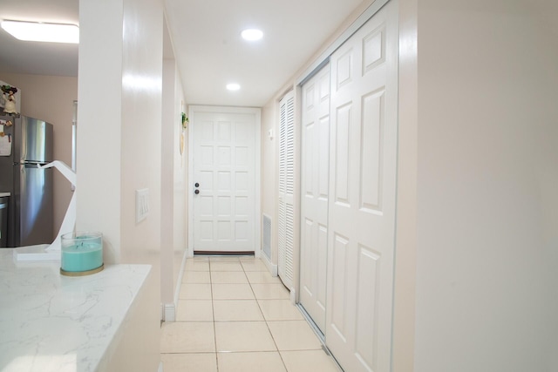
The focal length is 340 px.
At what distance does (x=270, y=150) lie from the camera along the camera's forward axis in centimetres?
450

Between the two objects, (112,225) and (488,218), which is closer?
(112,225)

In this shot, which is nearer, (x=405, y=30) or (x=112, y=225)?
(x=112, y=225)

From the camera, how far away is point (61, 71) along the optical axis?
2305mm

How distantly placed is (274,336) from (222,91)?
2.86m

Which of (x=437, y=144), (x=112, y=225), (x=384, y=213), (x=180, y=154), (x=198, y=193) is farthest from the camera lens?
(x=198, y=193)

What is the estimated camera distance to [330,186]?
2352 millimetres

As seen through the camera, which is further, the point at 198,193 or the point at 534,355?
the point at 198,193

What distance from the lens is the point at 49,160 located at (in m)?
1.85

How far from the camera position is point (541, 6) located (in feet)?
4.64

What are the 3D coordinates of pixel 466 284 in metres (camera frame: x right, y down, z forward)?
(0.77, 0.41, 1.38)

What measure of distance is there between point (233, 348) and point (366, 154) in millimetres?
1652

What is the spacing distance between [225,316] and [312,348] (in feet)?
2.89

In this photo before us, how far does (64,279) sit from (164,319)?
82.9 inches

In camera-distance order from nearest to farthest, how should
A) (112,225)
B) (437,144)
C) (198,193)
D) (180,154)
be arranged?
1. (112,225)
2. (437,144)
3. (180,154)
4. (198,193)

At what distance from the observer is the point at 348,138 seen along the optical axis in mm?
2080

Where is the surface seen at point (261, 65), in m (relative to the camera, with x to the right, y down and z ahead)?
(-0.16, -1.12, 3.12)

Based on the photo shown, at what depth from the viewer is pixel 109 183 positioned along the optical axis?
1.08 meters

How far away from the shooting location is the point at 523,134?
4.65 feet

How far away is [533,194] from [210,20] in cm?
206

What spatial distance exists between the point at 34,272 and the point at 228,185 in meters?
4.20

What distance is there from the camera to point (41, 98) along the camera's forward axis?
77.4 inches

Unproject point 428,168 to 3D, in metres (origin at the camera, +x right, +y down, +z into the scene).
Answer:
(0.60, -0.07, 1.35)
